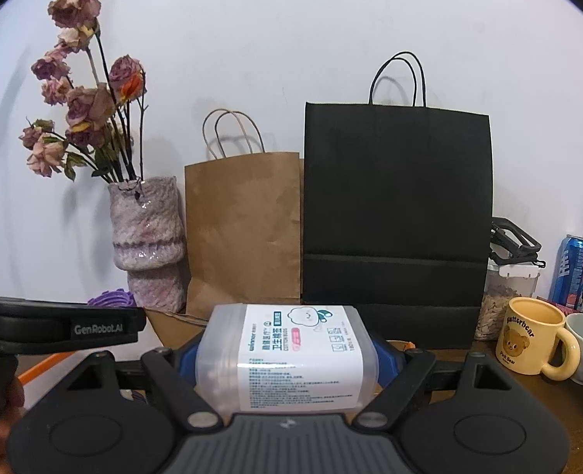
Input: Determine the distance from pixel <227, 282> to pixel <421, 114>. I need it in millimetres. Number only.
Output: 375
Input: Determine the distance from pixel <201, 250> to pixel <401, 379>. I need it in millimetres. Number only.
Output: 437
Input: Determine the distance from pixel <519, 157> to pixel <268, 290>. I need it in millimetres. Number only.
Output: 500
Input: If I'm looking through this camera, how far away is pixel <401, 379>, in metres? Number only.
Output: 0.070
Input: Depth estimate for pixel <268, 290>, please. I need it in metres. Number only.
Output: 0.423
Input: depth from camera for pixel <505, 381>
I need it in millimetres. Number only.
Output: 59
